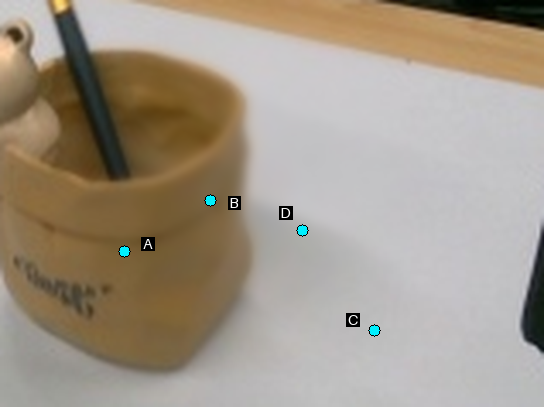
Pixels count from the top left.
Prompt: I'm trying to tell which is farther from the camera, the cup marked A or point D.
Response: point D

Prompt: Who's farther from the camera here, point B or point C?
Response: point C

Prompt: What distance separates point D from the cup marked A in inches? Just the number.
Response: 4.0

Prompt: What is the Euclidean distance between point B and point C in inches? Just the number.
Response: 3.1

